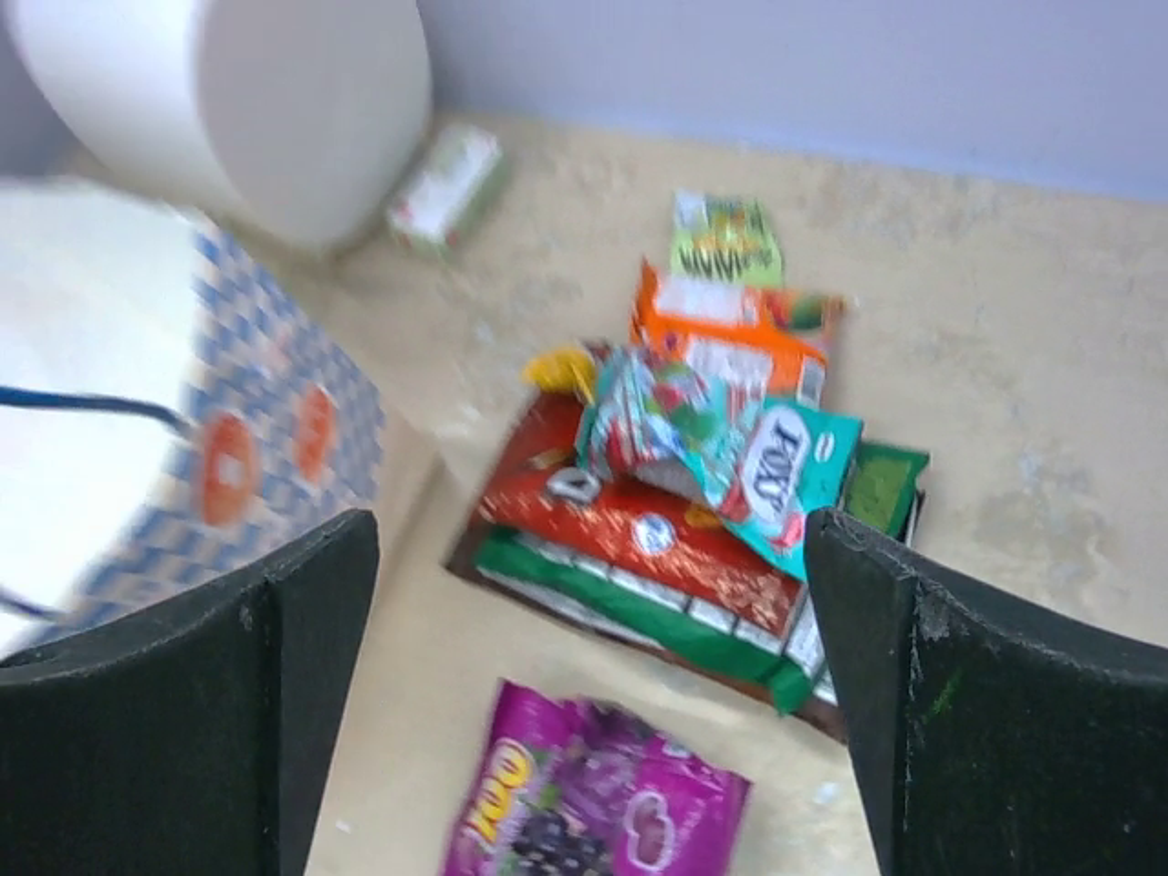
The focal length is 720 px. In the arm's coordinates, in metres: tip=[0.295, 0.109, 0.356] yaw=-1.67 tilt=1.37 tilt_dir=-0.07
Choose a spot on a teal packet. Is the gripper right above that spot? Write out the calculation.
Teal packet: at (785, 466)
Spot straight below the gripper: (675, 717)
Gap right in the picture ≈ 0.078 m
Gap up in the picture ≈ 0.133 m
Picture right, in the arm's axes = (cos(yaw), sin(yaw)) = (cos(-1.67), sin(-1.67)) = (-0.099, -0.995)
Picture up, in the arm's axes = (-sin(yaw), cos(yaw)) = (0.995, -0.099)
Move = gap right × picture right + gap up × picture up = 0.078 × (-0.099, -0.995) + 0.133 × (0.995, -0.099) = (0.125, -0.091) m
Goal = tip + move = (0.295, 0.109) + (0.125, -0.091) = (0.420, 0.018) m
Length of the move = √(0.125² + (-0.091)²) = 0.155 m
Lined up (within 0.02 m)? 0.155 ≥ 0.02, so no
